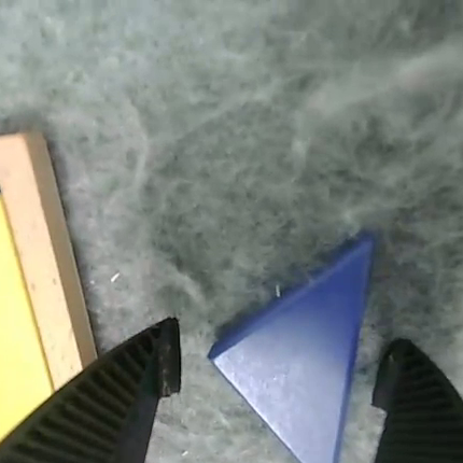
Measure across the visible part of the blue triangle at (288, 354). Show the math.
Real span ~ 3.5 cm
Opposite edges: (217, 342), (353, 365)
Span in pixels = sqrt((353 - 217)**2 + (365 - 342)**2) = 138 px
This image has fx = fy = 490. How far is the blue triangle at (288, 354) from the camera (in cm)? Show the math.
Depth = focal length * real span / span in pixels = 490 * 3.5 / 138 = 12.4 cm
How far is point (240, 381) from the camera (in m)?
0.130
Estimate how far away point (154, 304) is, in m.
0.136
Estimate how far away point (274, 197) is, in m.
0.118
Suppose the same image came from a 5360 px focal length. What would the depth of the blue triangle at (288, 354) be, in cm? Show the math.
Depth = focal length * real span / span in pixels = 5360 * 3.5 / 138 = 135.9 cm
